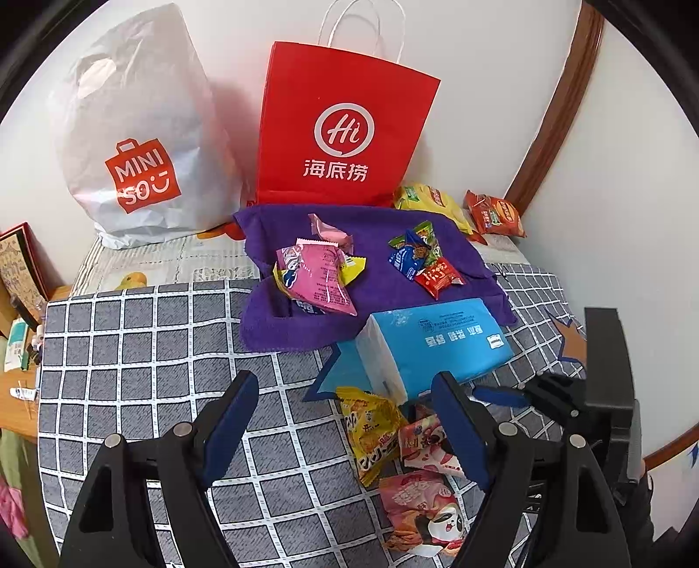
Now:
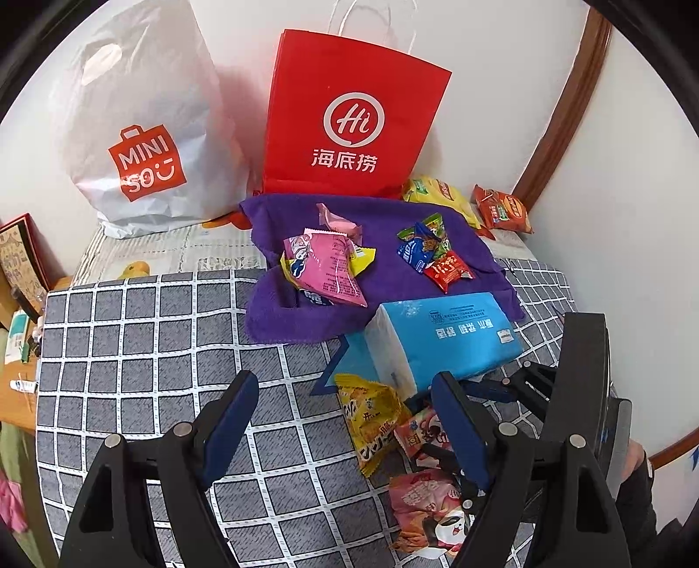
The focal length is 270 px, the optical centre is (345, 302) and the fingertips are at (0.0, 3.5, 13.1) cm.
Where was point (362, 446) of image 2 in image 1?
[362, 456]
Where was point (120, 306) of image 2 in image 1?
[118, 316]
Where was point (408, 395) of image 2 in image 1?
[399, 402]
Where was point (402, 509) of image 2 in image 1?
[395, 510]
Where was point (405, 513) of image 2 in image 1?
[398, 514]
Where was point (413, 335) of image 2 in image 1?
[403, 344]
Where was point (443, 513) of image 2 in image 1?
[434, 511]
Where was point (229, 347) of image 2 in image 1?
[224, 355]
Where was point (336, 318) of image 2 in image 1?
[328, 327]
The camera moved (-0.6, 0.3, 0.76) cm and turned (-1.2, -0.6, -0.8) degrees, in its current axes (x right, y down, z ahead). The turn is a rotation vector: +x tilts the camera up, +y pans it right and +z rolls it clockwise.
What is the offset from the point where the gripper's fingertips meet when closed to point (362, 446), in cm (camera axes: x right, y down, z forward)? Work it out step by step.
In image 1: (362, 456)
Lens distortion: too large to triangulate
Depth ≈ 19.3 cm
Right of the camera ≈ 1.4 cm
Down from the camera ≈ 11.4 cm
Offset = (right, down, depth) - fingertips = (1.4, 11.4, 19.3) - (0.0, 3.5, 13.1) = (1.4, 7.9, 6.2) cm
Would the fingertips close on that exact spot? no
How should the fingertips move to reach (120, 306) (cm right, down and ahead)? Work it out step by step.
In image 1: (118, 316)
Lens distortion: too large to triangulate
Depth ≈ 21.1 cm
Right of the camera ≈ -23.7 cm
Down from the camera ≈ 0.4 cm
Offset = (right, down, depth) - fingertips = (-23.7, 0.4, 21.1) - (0.0, 3.5, 13.1) = (-23.7, -3.1, 8.0) cm
Would the fingertips close on that exact spot? no
